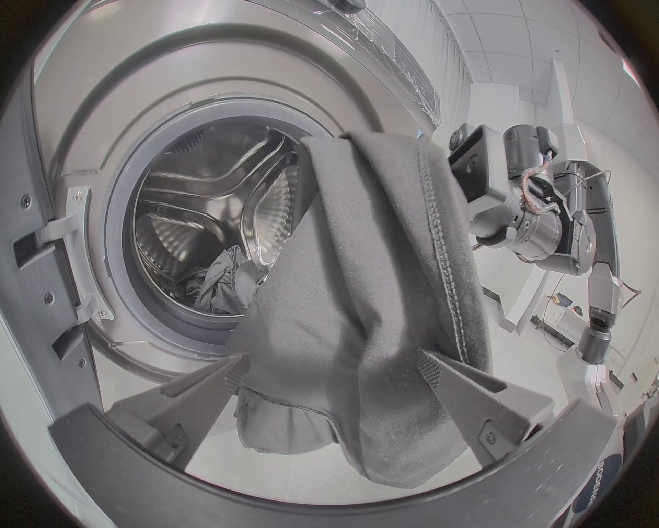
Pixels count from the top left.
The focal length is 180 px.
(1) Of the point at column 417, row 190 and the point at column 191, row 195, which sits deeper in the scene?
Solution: The point at column 191, row 195
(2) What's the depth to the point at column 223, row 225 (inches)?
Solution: 15.5 inches
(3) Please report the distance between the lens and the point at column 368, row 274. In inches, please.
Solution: 3.8 inches
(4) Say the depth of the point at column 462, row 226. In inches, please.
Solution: 2.8 inches
